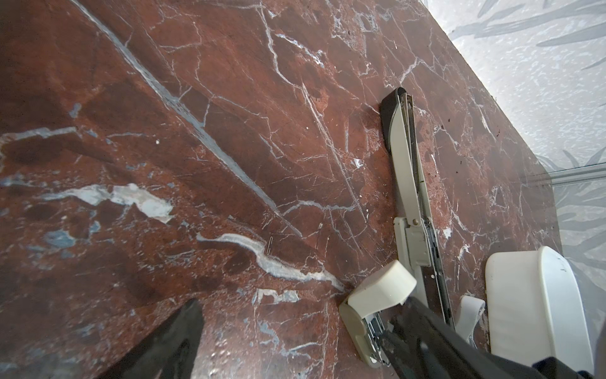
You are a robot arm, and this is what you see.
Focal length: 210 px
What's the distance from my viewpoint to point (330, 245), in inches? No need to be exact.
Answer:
I'd say 7 in.
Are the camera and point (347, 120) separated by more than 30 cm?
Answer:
No.
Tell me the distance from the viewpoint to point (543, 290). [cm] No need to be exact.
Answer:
Close to 25 cm.
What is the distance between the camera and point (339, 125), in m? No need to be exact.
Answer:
Estimated at 0.22 m.
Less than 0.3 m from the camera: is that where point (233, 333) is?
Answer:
Yes.
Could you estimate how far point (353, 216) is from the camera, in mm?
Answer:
About 208 mm.
